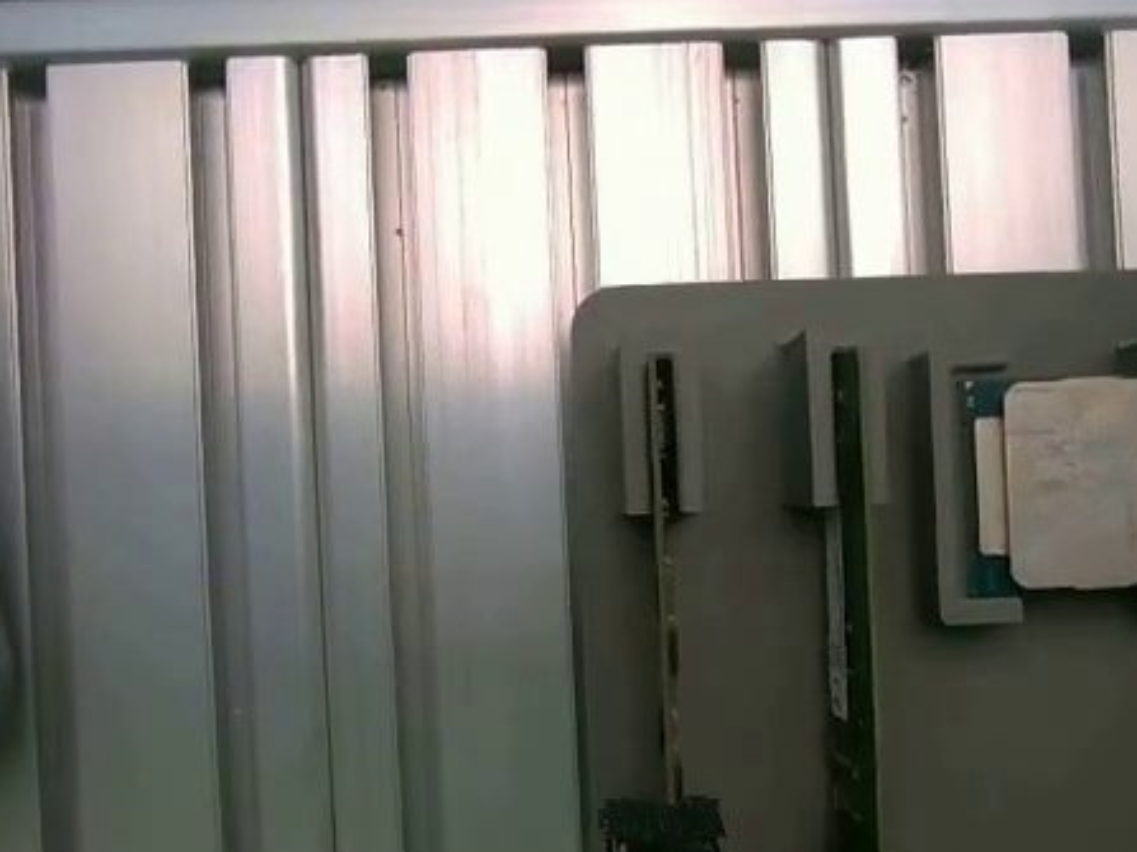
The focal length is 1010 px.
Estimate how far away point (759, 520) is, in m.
0.216
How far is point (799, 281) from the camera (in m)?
0.218
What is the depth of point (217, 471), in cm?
22.2
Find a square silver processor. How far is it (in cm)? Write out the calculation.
Pixel: (1105, 451)
Edges: (1102, 377), (1108, 588)
Apparent size = √((1108 - 1102)² + (588 - 377)²) = 211 px
Actual size ≈ 4.3 cm
Depth = focal length × actual size / apparent size = 1010 × 4.3 / 211 = 20.6 cm
